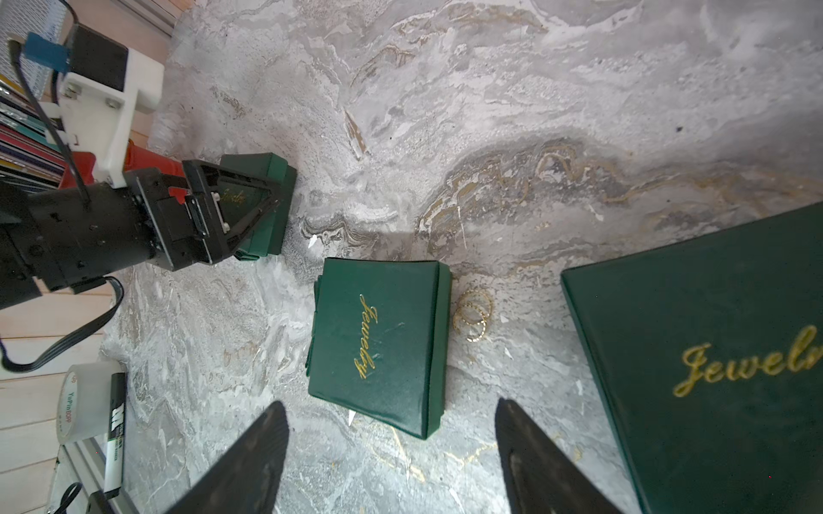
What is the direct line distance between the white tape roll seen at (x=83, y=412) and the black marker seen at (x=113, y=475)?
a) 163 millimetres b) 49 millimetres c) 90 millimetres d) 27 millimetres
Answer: c) 90 millimetres
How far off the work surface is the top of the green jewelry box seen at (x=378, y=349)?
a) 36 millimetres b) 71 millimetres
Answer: a) 36 millimetres
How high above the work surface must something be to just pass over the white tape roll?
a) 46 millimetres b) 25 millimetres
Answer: a) 46 millimetres
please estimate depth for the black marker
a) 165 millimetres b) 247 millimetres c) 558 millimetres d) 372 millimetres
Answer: d) 372 millimetres
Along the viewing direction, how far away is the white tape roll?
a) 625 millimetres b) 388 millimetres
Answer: b) 388 millimetres
